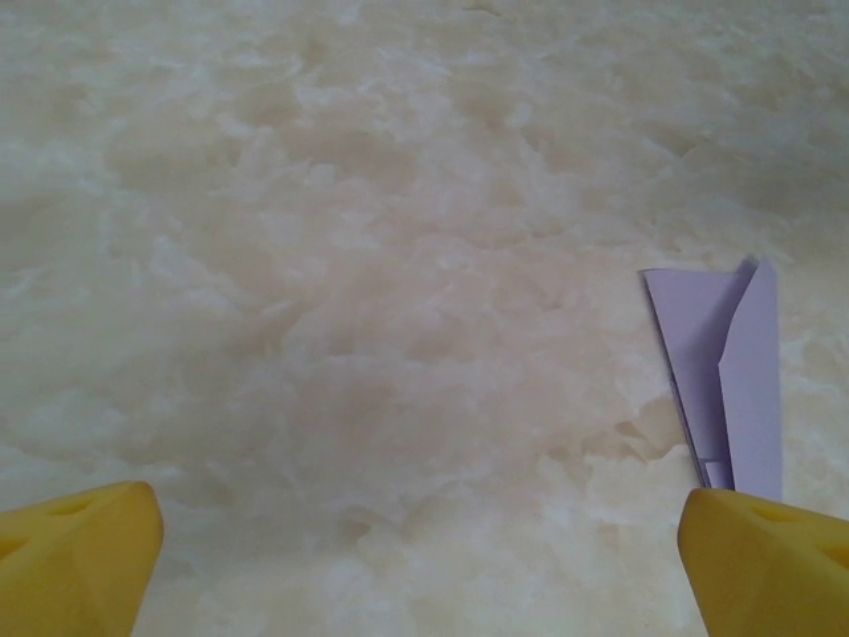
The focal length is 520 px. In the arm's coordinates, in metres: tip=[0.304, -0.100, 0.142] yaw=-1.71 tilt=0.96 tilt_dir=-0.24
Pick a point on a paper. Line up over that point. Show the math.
Paper: pixel (718, 317)
Where the gripper would land: (372, 562)
Offset right in the image: about 0.180 m
Offset up in the image: about 0.121 m
Image right, in the arm's axes = (cos(yaw), sin(yaw)) = (cos(-1.71), sin(-1.71)) = (-0.139, -0.990)
Image up, in the arm's axes = (-sin(yaw), cos(yaw)) = (0.990, -0.139)
Move = offset right * image right + offset up * image up = 0.180 * (-0.139, -0.990) + 0.121 * (0.990, -0.139) = (0.095, -0.195) m
Goal = tip + move = (0.304, -0.100) + (0.095, -0.195) = (0.399, -0.295) m
Length of the move = sqrt(0.095^2 + (-0.195)^2) = 0.217 m
Already lined up (within 0.02 m)? 0.217 >= 0.02, so no
